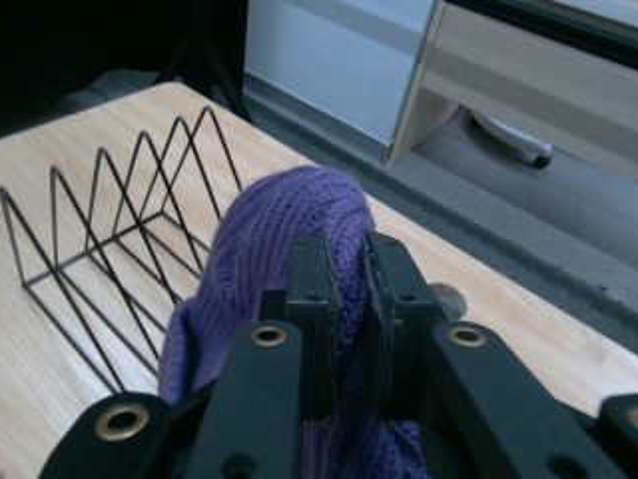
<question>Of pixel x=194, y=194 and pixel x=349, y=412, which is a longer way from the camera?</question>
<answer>Pixel x=194, y=194.</answer>
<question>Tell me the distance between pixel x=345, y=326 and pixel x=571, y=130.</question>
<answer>1.398 meters.</answer>
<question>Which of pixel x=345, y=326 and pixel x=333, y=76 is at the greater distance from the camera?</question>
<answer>Pixel x=333, y=76.</answer>
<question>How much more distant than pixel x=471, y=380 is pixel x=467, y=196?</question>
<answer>1.525 meters.</answer>
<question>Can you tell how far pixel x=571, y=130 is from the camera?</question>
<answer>1.251 meters.</answer>
